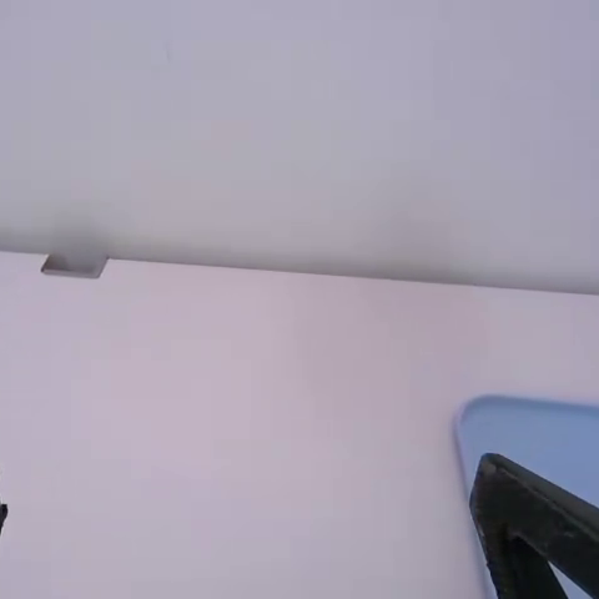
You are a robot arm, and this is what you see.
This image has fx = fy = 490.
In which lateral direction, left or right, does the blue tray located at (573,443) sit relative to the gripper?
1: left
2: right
2

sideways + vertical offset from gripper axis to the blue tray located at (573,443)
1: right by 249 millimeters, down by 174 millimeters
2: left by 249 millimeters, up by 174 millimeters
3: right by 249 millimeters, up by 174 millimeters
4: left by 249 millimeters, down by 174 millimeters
1

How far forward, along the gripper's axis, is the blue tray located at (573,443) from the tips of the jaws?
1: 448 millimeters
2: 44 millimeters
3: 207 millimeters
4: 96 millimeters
3

